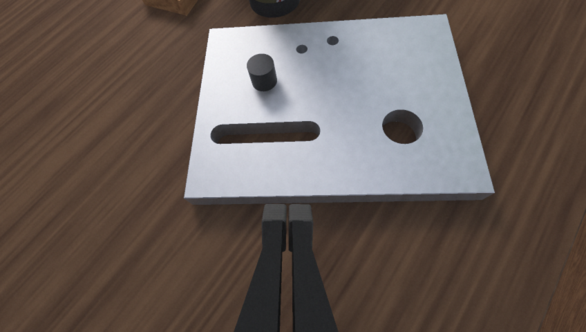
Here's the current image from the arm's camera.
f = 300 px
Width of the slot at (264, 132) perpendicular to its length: 1.6 centimetres
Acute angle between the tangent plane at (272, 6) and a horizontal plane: 89 deg
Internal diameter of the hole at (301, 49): 0.9 centimetres
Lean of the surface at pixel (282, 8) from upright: 0 deg
